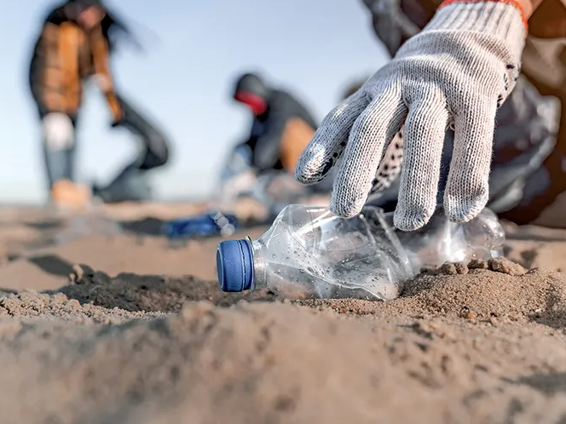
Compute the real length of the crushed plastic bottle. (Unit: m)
0.211 metres
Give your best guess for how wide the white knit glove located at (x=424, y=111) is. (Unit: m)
0.097 metres
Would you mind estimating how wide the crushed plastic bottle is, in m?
0.057 metres
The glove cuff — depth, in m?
0.553 metres
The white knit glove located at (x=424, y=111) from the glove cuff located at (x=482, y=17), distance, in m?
0.097 metres
